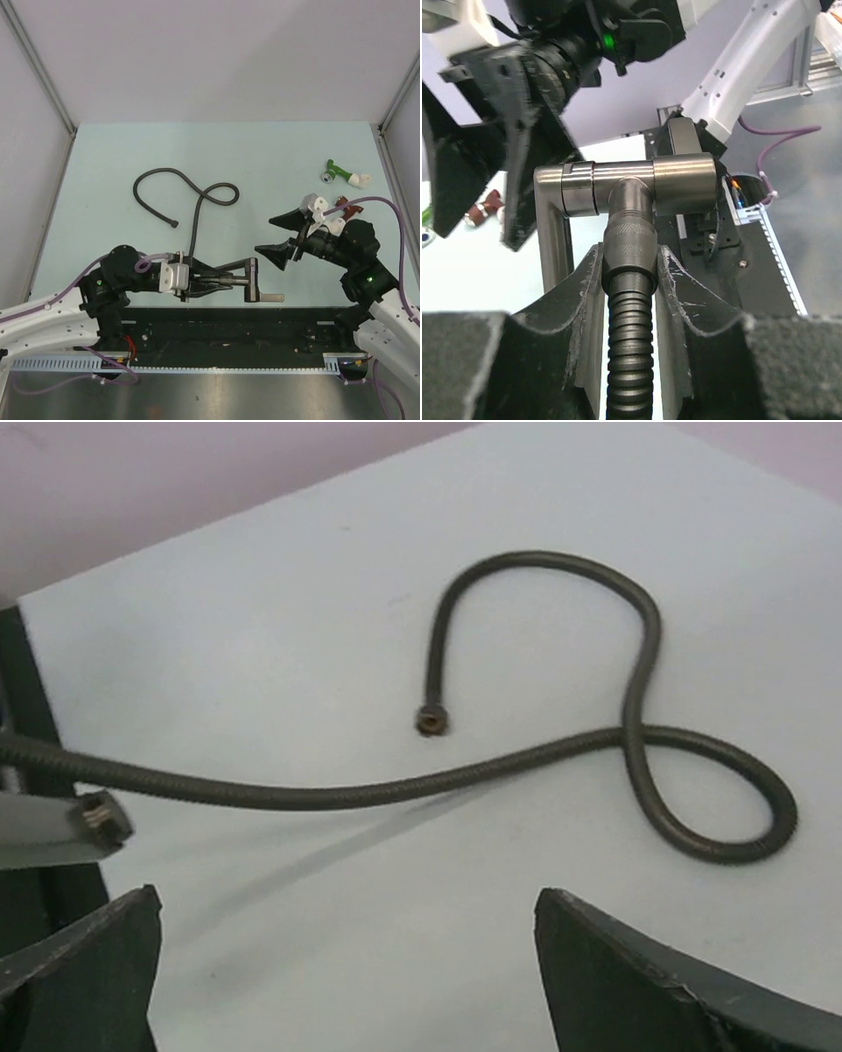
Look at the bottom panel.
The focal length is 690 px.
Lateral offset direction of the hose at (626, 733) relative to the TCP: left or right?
Right
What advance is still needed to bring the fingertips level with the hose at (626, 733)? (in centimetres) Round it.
25 cm
